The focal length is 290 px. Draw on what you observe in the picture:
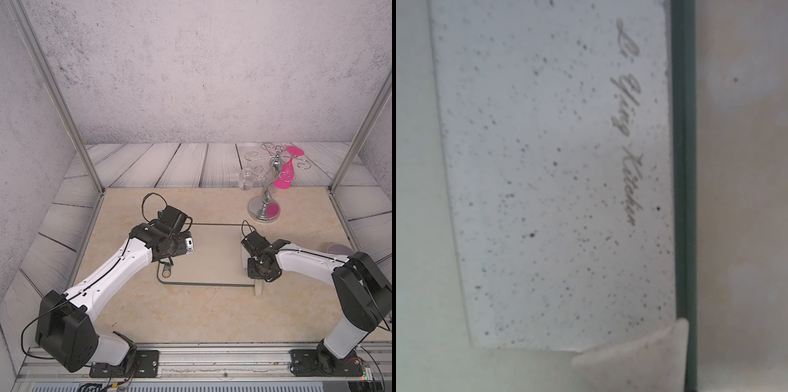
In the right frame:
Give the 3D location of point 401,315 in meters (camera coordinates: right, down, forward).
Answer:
(-0.061, 0.037, 0.108)

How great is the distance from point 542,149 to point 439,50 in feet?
0.11

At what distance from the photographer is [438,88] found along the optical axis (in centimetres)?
9.1

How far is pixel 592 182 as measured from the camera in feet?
0.27

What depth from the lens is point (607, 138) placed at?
0.269 feet

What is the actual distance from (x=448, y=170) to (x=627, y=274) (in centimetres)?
5.7

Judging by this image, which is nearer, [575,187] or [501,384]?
[575,187]

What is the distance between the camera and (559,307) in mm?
86

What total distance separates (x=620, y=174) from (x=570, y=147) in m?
0.01

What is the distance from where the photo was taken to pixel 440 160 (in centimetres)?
10.2

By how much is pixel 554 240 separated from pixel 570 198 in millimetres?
12

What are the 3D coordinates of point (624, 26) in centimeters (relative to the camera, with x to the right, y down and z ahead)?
(0.9, -4.1, 7.9)

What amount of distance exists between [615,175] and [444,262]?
63 millimetres

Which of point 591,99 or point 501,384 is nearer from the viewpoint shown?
point 591,99

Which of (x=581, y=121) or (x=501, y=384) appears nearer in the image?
(x=581, y=121)

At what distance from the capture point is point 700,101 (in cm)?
8.6

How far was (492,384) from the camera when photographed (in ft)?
0.35

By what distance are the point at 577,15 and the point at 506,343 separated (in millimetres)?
87

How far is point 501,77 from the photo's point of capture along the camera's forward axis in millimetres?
87

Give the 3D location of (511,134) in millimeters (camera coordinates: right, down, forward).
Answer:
(-21, -15, 87)

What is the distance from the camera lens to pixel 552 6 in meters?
0.08
